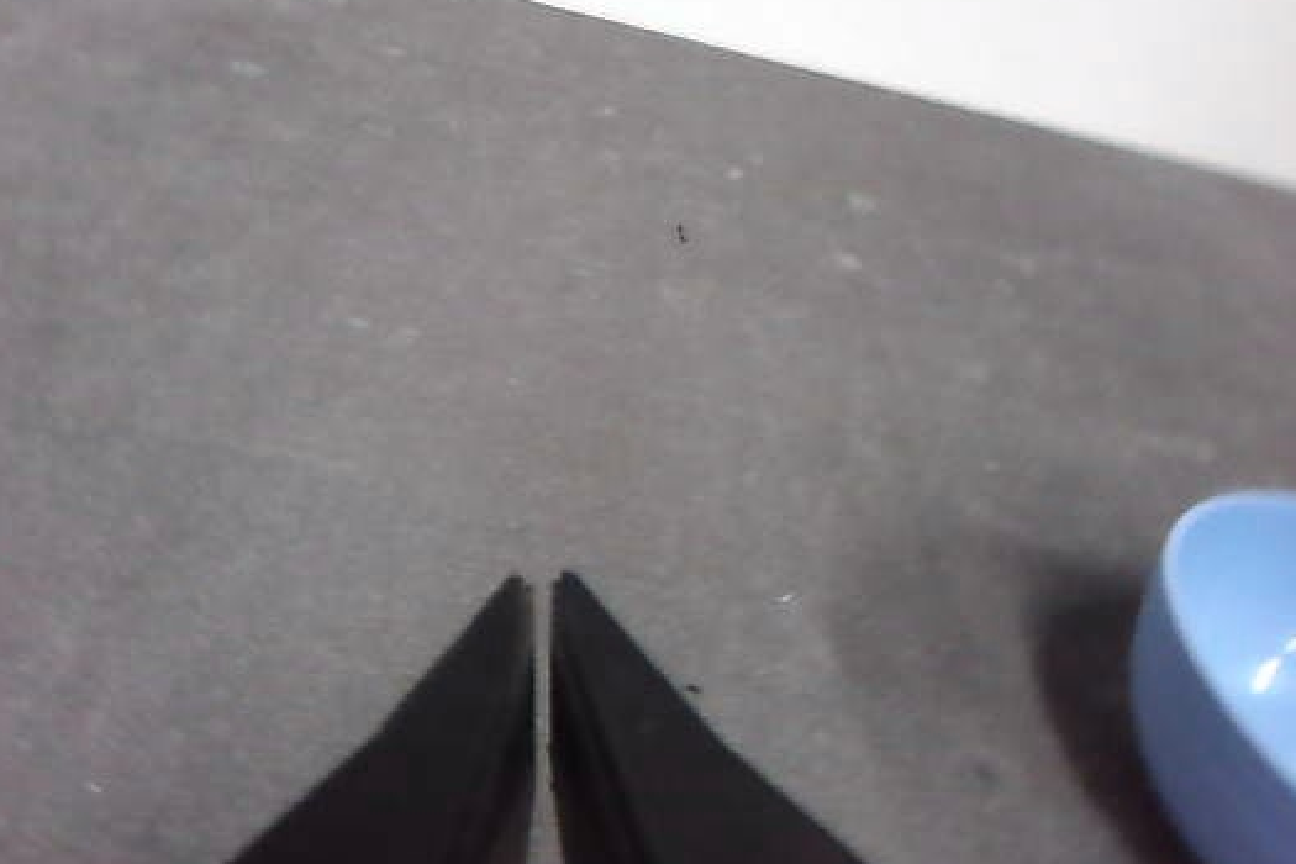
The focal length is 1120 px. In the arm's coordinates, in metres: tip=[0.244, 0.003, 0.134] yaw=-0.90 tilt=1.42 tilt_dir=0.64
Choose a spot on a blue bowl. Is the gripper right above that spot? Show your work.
Blue bowl: at (1225, 635)
Going straight down, the gripper lands: below the picture
Offset right in the picture ≈ 0.202 m
Offset up in the picture ≈ 0.128 m
Picture right, in the arm's axes = (cos(yaw), sin(yaw)) = (cos(-0.90), sin(-0.90)) = (0.622, -0.783)
Picture up, in the arm's axes = (-sin(yaw), cos(yaw)) = (0.783, 0.622)
Move = offset right · picture right + offset up · picture up = 0.202 · (0.622, -0.783) + 0.128 · (0.783, 0.622) = (0.226, -0.079) m
New position = tip + move = (0.244, 0.003) + (0.226, -0.079) = (0.470, -0.076) m
Length of the move = √(0.226² + (-0.079)²) = 0.239 m
Lined up (within 0.02 m)? 0.239 ≥ 0.02, so no
